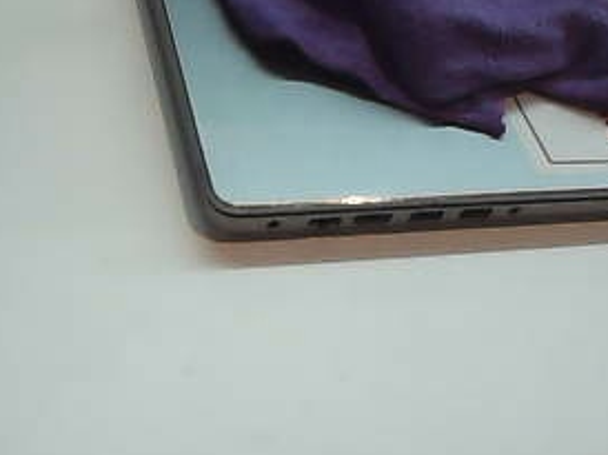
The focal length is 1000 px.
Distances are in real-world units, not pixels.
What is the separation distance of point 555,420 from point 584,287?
66 millimetres

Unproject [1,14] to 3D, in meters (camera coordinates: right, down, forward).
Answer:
(-0.135, -0.095, 0.438)

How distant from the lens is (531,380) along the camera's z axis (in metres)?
0.36

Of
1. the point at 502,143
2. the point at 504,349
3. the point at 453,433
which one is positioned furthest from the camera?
the point at 502,143

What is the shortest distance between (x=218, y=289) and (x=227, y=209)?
29 millimetres

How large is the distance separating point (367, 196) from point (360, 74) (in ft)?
0.20

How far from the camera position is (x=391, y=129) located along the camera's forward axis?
0.41 metres

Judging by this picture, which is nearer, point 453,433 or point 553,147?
point 453,433

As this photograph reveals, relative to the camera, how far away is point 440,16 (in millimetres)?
405

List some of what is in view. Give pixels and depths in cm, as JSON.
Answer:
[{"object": "lid", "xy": [287, 127], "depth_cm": 39.5}]

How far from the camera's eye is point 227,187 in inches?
14.44

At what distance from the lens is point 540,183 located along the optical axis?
0.40 metres

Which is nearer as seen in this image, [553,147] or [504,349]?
[504,349]

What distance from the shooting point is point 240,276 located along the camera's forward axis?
368 millimetres

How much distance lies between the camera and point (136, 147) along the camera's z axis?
0.40 meters

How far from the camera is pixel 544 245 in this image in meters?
0.41

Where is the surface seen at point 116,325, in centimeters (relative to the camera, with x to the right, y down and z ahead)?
(-6.4, 3.4, 34.2)

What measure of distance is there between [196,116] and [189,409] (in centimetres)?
12.0
